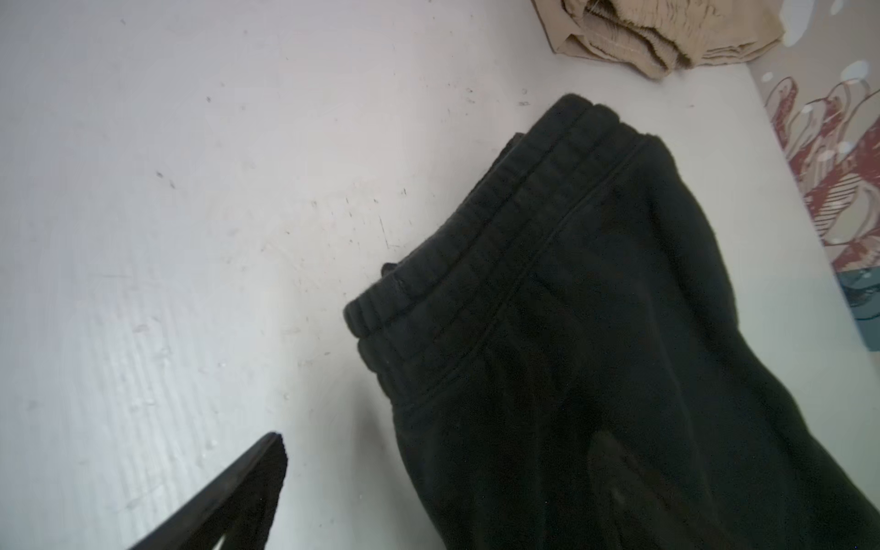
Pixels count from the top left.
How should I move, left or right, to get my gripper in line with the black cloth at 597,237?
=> Right.
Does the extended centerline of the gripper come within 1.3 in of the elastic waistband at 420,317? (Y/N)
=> Y.
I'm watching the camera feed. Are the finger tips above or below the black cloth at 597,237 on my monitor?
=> Below.
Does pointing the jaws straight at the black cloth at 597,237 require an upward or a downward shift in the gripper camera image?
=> Up.
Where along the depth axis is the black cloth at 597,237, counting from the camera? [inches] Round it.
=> 6 in.
